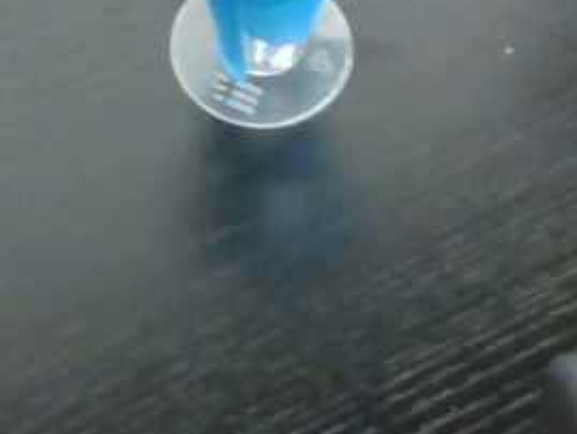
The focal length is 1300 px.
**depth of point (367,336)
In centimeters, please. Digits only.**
36

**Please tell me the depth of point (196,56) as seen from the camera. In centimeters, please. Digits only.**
39

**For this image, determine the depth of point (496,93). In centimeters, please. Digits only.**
39

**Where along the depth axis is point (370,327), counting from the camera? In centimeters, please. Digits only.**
36

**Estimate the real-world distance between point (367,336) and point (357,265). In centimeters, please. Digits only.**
2

